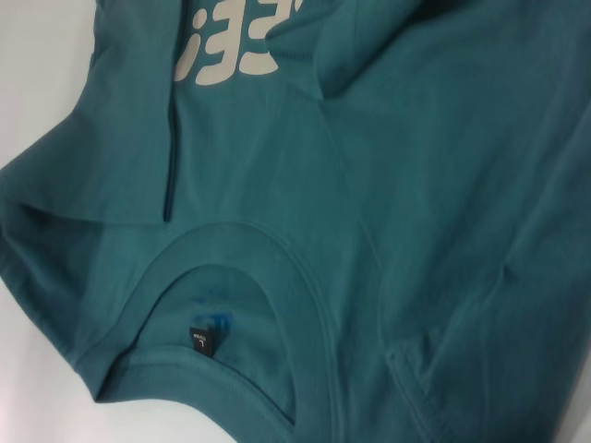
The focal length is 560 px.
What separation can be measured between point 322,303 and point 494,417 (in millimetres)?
88

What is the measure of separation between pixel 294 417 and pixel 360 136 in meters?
0.131

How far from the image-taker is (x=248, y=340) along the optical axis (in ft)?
0.917

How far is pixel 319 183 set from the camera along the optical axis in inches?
10.61

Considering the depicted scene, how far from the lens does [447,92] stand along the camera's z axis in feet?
0.763

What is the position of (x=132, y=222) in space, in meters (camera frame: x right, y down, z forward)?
(-0.112, -0.001, 0.373)

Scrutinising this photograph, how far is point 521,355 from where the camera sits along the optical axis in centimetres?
19.0

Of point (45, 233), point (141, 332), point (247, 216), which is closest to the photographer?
point (247, 216)

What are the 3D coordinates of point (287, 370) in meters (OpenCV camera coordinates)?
(-0.006, 0.068, 0.259)

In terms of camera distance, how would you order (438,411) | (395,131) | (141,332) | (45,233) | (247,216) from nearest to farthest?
1. (438,411)
2. (395,131)
3. (247,216)
4. (141,332)
5. (45,233)

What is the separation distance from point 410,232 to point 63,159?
305 millimetres

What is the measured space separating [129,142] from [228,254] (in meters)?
0.140

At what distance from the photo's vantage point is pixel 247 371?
0.276m

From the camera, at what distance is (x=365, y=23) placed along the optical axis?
0.802 ft

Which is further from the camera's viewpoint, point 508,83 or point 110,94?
point 110,94

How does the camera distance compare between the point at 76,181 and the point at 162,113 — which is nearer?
the point at 162,113

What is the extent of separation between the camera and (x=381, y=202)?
243mm

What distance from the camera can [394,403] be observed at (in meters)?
0.219

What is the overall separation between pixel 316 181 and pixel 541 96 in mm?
107

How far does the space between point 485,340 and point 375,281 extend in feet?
0.175

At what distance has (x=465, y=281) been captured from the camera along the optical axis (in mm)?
208

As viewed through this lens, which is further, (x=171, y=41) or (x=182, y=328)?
(x=171, y=41)

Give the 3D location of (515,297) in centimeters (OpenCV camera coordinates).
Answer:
(7.4, 2.6, 19.6)
